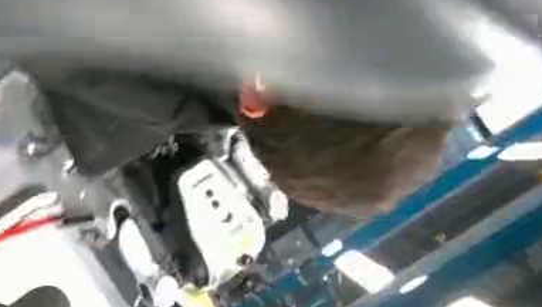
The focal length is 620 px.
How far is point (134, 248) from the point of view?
1.953 meters

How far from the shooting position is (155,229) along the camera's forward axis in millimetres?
2049

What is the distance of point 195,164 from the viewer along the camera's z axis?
2.076 metres

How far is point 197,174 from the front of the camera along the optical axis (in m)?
2.033
